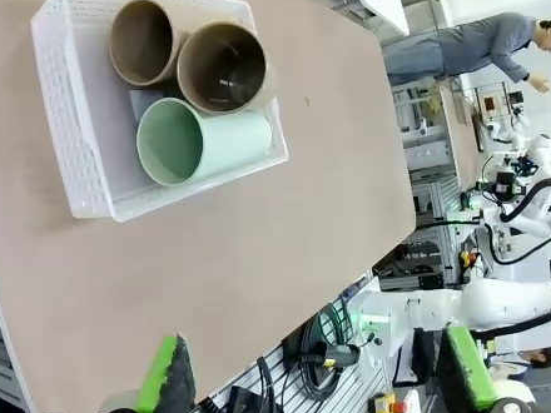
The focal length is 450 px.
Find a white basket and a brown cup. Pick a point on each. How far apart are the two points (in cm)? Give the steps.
White basket: pixel (87, 162), depth ~ 34.2 cm
Brown cup: pixel (223, 70), depth ~ 43.7 cm
Gap in the image plane ~ 13.8 cm
Depth gap = 43.7 - 34.2 = 9.5 cm
Straight-line distance = sqrt(gap in the image plane**2 + depth gap**2) = sqrt(13.8**2 + 9.5**2) = 16.8 cm
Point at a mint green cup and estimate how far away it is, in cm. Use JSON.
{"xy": [184, 145], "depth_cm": 44.8}
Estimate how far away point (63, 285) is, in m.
0.35
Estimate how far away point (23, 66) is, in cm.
33.4
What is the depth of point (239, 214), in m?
0.57
